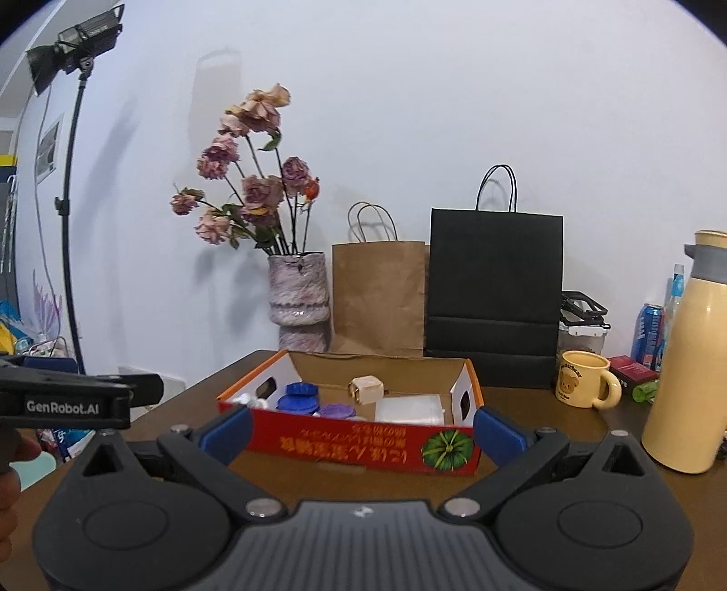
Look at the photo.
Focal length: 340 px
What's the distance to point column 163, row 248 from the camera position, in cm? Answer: 90.0 cm.
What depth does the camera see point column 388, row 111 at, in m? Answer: Roughly 0.640 m from the viewpoint.
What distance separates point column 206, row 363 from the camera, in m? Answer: 0.946 m, roughly.
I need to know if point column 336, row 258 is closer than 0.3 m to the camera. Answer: no
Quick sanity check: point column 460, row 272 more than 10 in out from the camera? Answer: yes
